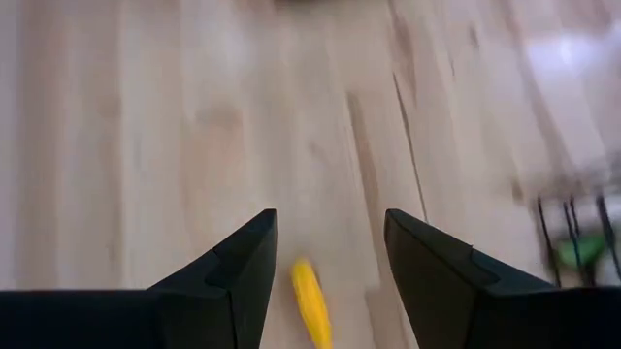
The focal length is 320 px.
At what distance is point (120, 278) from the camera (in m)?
0.22

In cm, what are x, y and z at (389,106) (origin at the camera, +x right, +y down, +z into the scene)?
(6.8, -5.5, 26.3)

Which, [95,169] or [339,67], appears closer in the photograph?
[95,169]

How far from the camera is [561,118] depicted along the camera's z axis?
0.27 metres

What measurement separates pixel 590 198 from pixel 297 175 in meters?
0.24

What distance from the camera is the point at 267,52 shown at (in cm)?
26.6

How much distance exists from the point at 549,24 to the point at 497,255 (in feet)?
0.75

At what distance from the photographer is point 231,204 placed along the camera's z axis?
234mm

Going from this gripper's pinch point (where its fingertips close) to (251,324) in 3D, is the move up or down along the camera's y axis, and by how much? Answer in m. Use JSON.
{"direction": "down", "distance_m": 0.017}

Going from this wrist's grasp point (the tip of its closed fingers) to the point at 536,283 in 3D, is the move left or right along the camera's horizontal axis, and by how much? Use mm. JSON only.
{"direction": "right", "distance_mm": 35}

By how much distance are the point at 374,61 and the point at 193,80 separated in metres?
0.15

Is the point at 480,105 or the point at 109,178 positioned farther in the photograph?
the point at 480,105

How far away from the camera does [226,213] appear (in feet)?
0.76

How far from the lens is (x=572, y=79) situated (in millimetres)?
284

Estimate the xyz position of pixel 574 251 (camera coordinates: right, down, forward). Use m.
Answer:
(0.203, 0.061, 0.237)

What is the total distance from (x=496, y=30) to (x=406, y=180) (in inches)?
6.86

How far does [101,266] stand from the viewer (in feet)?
0.71

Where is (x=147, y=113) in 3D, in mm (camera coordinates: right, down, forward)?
(-126, -45, 244)

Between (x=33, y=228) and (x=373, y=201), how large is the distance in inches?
9.61

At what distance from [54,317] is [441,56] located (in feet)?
1.01

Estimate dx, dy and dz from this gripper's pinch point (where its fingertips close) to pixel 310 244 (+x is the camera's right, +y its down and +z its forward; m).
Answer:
(-0.009, 0.035, 0.123)

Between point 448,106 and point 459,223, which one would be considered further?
point 448,106

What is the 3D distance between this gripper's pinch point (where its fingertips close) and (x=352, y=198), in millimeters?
136

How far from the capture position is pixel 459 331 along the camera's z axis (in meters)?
0.07

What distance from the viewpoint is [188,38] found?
263 millimetres
